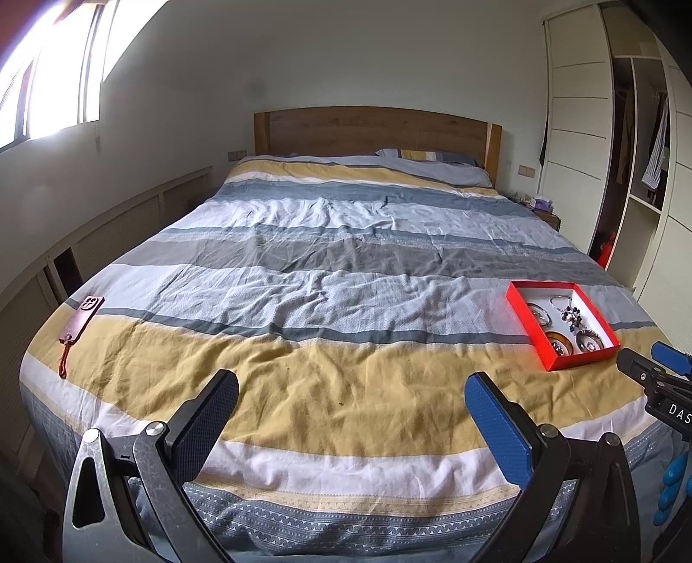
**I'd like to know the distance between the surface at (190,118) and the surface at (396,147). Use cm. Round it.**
156cm

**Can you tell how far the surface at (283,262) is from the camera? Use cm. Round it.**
58cm

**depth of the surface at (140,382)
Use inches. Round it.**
11in

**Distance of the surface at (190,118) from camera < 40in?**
no

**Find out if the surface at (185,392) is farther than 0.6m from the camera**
no

